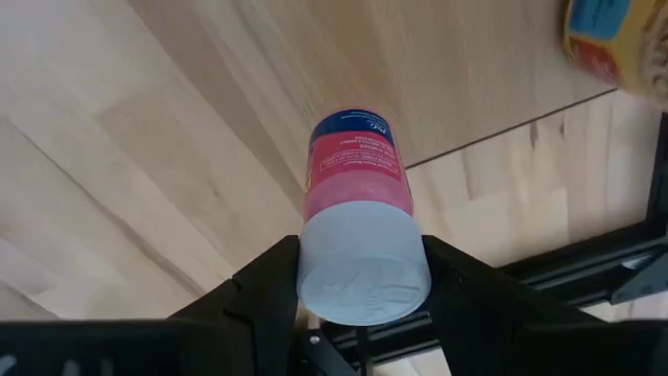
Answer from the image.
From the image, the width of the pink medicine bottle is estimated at 0.034 m.
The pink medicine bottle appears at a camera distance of 0.089 m.
